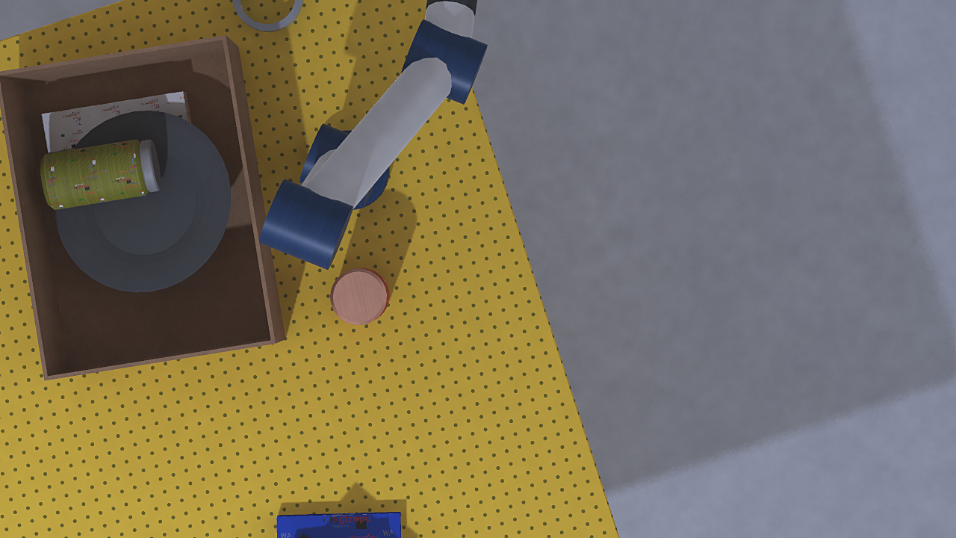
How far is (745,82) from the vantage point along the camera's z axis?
14.052ft

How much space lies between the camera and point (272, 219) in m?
2.89

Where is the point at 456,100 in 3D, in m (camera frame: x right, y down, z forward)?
(-0.027, -0.212, 3.111)

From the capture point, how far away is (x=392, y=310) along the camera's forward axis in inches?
131.41

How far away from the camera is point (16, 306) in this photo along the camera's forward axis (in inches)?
131.39

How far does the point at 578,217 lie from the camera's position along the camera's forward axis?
4284 mm

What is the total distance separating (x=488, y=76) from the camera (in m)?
4.28

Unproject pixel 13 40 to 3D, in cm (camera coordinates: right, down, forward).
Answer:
(-62.6, -30.8, 333.6)

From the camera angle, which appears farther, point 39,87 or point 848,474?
point 848,474

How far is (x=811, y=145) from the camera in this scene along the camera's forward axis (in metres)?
4.28

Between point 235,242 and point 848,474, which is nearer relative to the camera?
point 235,242

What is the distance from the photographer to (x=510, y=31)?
4.28m

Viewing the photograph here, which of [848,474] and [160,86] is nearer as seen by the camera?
[160,86]

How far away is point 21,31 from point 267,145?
110.0 centimetres

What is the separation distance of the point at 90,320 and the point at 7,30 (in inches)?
43.41

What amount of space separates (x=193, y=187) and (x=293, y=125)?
0.17 metres

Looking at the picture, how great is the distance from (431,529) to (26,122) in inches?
30.37
